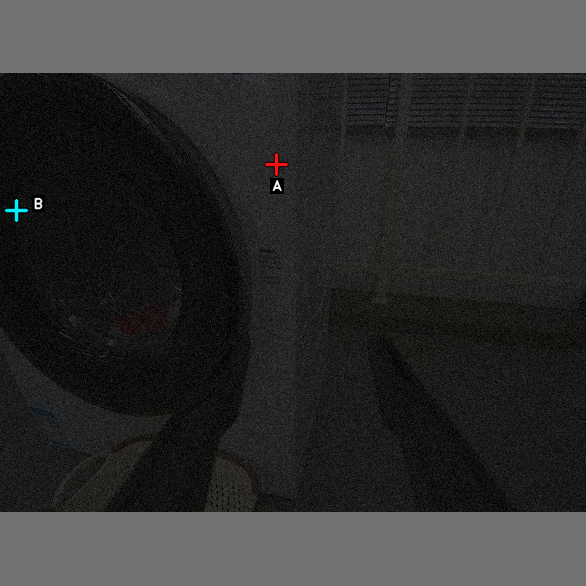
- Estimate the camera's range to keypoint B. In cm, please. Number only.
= 44.0
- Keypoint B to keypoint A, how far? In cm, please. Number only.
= 41.5
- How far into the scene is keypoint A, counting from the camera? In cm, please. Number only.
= 33.2
